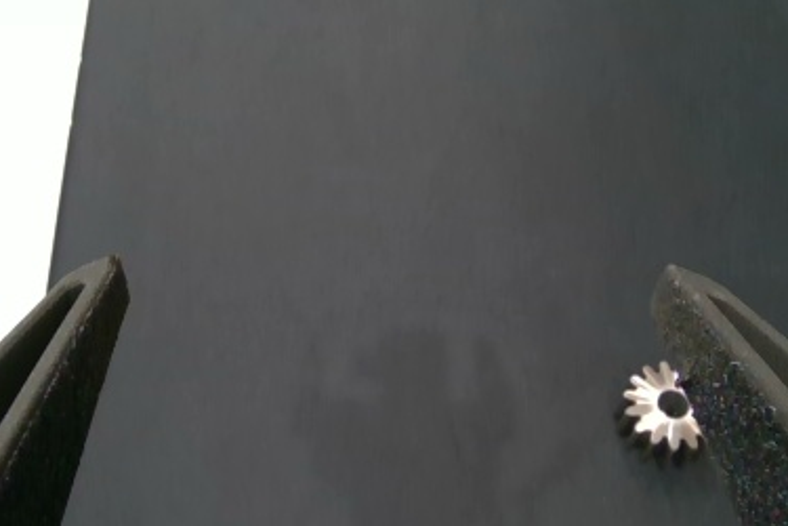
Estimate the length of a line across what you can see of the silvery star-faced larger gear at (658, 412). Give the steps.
Physical size ≈ 4.4 cm
Opposite edges: (643, 374), (674, 450)
Apparent size = √((674 - 643)² + (450 - 374)²) = 82 px
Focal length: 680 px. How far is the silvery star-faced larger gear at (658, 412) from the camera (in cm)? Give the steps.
Distance = focal length · physical size / apparent size = 680 · 4.4 / 82 = 36.5 cm
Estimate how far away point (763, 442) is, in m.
0.093
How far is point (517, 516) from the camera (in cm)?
38.3
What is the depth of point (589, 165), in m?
0.488
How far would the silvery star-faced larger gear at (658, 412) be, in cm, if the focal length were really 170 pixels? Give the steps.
Distance = focal length · physical size / apparent size = 170 · 4.4 / 82 = 9.1 cm
